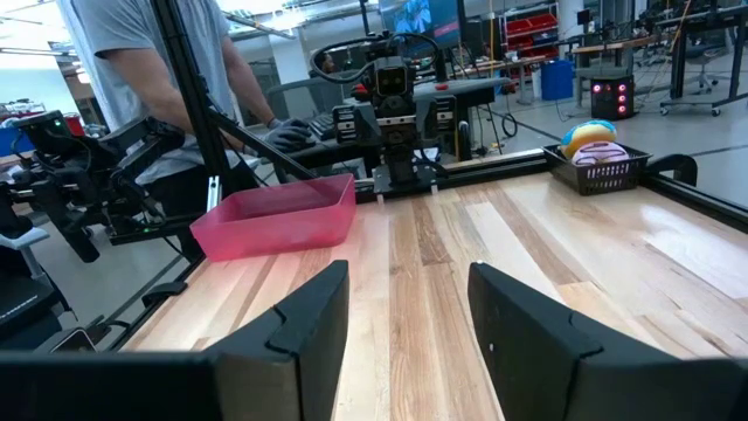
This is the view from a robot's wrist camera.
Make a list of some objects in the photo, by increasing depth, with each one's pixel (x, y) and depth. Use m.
- smartphone: [76, 339]; 0.392 m
- black plastic basket: [623, 174]; 0.580 m
- pink plastic bin: [295, 216]; 0.585 m
- yellow and blue toy: [591, 131]; 0.607 m
- black computer tower: [611, 97]; 4.460 m
- black office chair: [713, 45]; 4.633 m
- red storage bin: [517, 26]; 5.012 m
- red storage bin: [545, 20]; 5.041 m
- red storage bin: [517, 43]; 5.117 m
- blue bin: [556, 76]; 5.404 m

